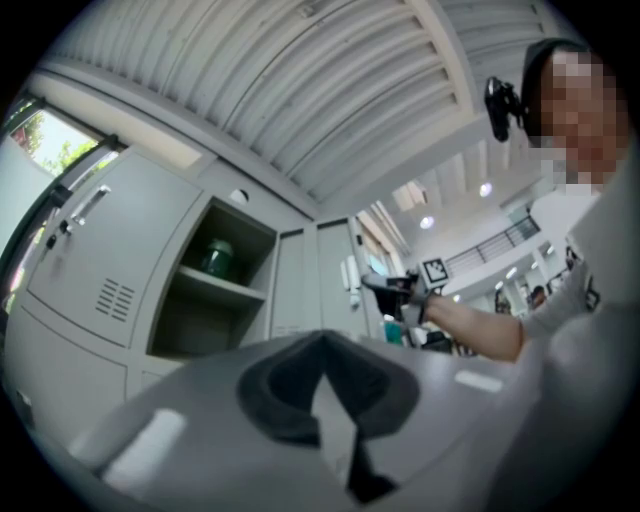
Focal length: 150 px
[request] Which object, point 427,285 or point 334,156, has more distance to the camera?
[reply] point 334,156
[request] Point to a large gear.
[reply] not in this picture
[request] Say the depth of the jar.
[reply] around 40cm
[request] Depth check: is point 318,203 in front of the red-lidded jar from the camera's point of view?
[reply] no red-lidded jar in this image
